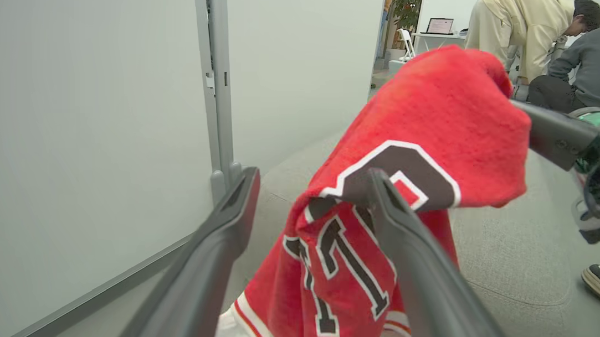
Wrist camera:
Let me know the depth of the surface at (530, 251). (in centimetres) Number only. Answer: 36.0
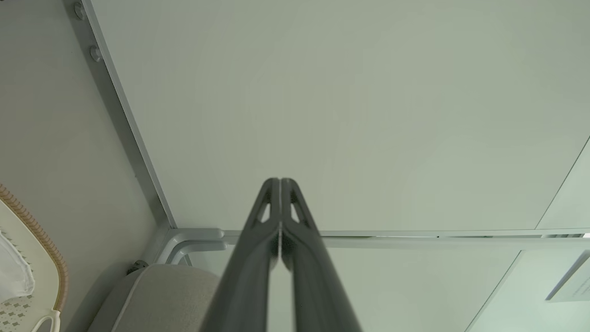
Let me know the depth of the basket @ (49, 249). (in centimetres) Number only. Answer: 32.7
